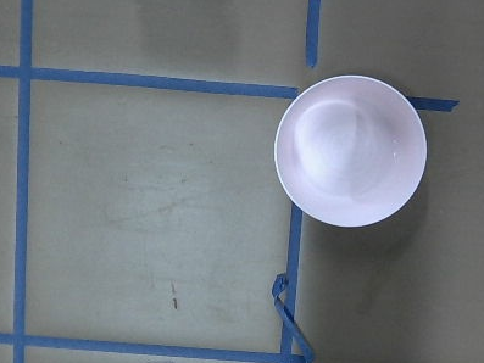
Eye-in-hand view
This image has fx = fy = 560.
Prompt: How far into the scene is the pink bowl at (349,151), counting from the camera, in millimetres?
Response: 484

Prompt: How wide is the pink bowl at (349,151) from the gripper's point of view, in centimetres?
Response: 12.0

